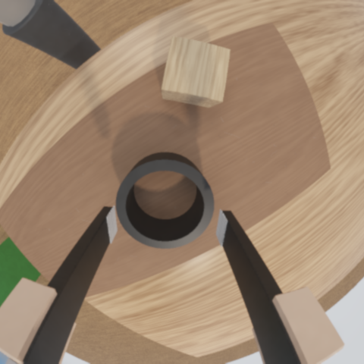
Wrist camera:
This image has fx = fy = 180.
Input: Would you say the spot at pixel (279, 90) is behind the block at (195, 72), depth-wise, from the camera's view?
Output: yes
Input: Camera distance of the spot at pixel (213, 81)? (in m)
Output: 0.131 metres
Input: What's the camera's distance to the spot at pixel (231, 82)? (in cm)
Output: 17.9 centimetres
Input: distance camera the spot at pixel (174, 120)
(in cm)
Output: 18.8 centimetres
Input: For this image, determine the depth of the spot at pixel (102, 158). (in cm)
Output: 19.4 centimetres
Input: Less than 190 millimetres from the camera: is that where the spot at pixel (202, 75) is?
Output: yes
